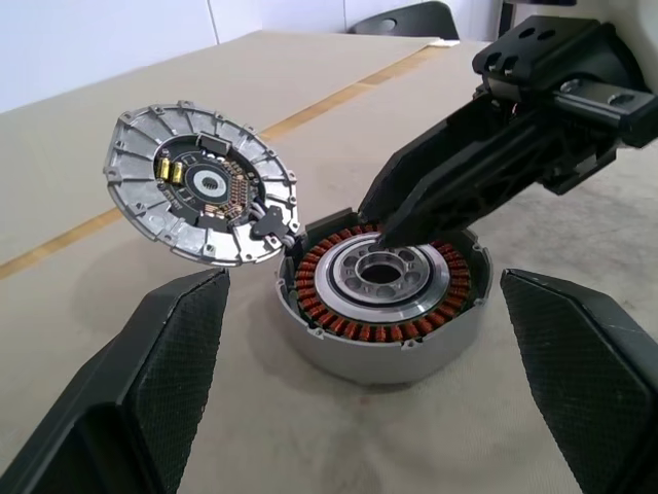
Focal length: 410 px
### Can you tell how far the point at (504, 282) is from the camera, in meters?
Depth: 0.101 meters.

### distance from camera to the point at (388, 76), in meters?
That's 0.460 meters.

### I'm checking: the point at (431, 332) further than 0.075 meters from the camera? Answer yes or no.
yes

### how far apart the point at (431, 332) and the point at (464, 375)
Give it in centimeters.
Roughly 2.9 centimeters in a straight line.

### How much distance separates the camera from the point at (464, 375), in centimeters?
15.3 centimeters, roughly.

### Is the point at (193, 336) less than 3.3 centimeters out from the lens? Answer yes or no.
no

